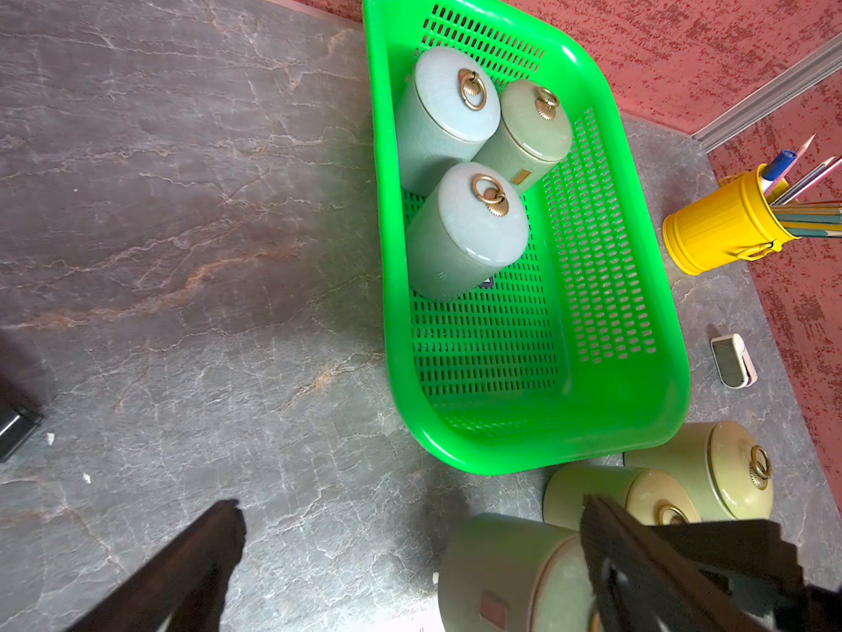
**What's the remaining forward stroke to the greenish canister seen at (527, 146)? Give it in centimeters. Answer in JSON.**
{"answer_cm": 27.2}

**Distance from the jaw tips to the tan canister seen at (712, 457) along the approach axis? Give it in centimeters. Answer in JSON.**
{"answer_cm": 15.3}

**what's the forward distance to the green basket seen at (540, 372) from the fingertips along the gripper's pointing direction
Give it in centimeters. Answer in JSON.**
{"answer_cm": 22.8}

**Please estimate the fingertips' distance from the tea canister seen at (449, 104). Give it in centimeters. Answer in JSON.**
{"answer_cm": 26.7}

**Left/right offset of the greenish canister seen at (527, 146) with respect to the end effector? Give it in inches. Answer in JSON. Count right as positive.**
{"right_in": 3.9}

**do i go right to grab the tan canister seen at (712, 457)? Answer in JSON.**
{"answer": true}

